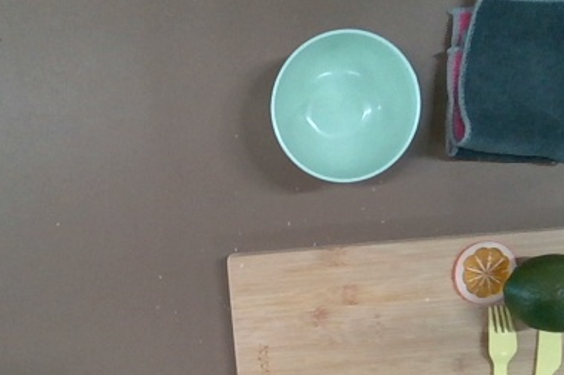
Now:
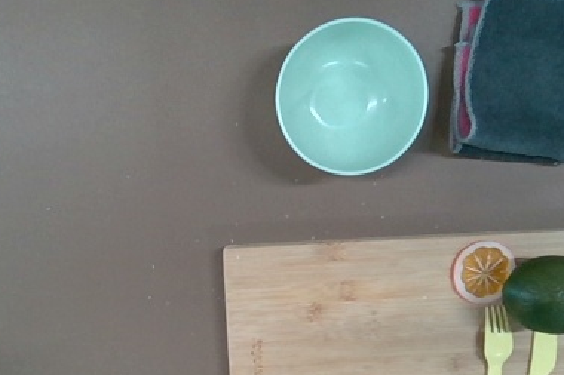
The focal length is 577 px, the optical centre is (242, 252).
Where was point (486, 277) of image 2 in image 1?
[487, 278]
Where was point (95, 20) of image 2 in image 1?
[97, 41]
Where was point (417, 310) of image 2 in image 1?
[420, 312]
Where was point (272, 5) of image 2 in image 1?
[266, 19]
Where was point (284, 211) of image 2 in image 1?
[285, 219]
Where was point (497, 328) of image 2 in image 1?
[501, 327]
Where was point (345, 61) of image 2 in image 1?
[338, 71]
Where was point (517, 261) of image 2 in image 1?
[518, 261]
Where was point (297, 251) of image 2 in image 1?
[299, 257]
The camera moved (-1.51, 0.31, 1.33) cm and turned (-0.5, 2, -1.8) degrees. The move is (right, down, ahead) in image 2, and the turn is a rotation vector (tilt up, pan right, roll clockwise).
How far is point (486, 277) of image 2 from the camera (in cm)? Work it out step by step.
Same point in image 1: (487, 278)
Lens distortion: small
Corrected for the turn = (487, 278) rotated by (0.5, -2, 1.8) degrees = (463, 280)
Parallax in x = 463 - 486 = -23 px
Pixels from centre = 463 - 242 = 221 px
Depth = (focal length · move right - pixels from centre · move ahead) / parallax = (577 · (-1.51) - 221 · 1.33) / (-23) = (-871.27 - 293.93) / (-23) = -1165.2 / (-23) = 50.7 cm
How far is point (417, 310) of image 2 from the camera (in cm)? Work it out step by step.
Same point in image 1: (420, 312)
Lens distortion: small
Corrected for the turn = (420, 312) rotated by (0.5, -2, 1.8) degrees = (396, 312)
Parallax in x = 396 - 417 = -21 px
Pixels from centre = 396 - 242 = 154 px
Depth = (focal length · move right - pixels from centre · move ahead) / parallax = (577 · (-1.51) - 154 · 1.33) / (-21) = (-871.27 - 204.82) / (-21) = -1076.09 / (-21) = 51.2 cm
